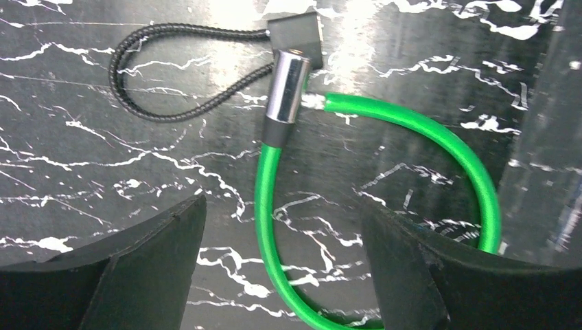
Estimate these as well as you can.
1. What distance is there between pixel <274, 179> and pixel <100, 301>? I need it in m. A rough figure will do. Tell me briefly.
Roughly 0.16 m.
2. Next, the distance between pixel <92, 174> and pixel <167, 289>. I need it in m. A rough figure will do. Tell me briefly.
Around 0.16 m, point to point.
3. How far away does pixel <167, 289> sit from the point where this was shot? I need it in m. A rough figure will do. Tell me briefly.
0.10 m.
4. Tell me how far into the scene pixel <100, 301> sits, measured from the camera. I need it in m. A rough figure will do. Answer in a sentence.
I'd say 0.07 m.
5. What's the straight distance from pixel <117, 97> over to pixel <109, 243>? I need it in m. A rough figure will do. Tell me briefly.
Roughly 0.14 m.
